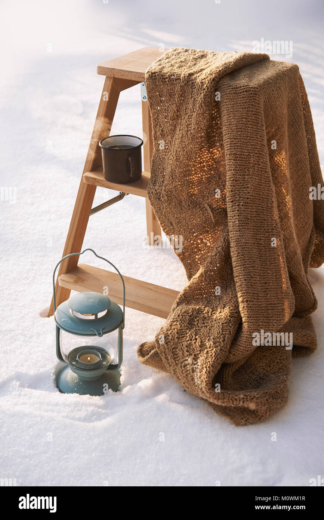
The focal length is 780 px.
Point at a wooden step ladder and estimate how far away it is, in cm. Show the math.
Position in the image: (94, 178)
Opposite edges: (113, 298), (125, 55)
Span in the image = √((125 - 113)² + (298 - 55)²) = 243 px
True span ≈ 45.4 cm
Depth = focal length × true span / span in the image = 780 × 45.4 / 243 = 145.7 cm
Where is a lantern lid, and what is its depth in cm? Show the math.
Position in the image: (88, 309)
Opposite edges: (54, 315), (122, 314)
Span in the image = √((122 - 54)² + (315 - 314)²) = 68 px
True span ≈ 11.1 cm
Depth = focal length × true span / span in the image = 780 × 11.1 / 68 = 127.3 cm
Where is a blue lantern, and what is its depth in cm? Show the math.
Position in the image: (88, 340)
Opposite edges: (88, 249), (90, 394)
Span in the image = √((90 - 88)² + (394 - 249)²) = 145 px
True span ≈ 24.8 cm
Depth = focal length × true span / span in the image = 780 × 24.8 / 145 = 133.4 cm
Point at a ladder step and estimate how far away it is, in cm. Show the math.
Position in the image: (113, 282)
Opposite edges: (61, 275), (173, 303)
Span in the image = √((173 - 61)² + (303 - 275)²) = 115 px
True span ≈ 21.9 cm
Depth = focal length × true span / span in the image = 780 × 21.9 / 115 = 148.5 cm
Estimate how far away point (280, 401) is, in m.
1.27
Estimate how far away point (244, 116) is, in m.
1.25
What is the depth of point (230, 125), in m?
1.25
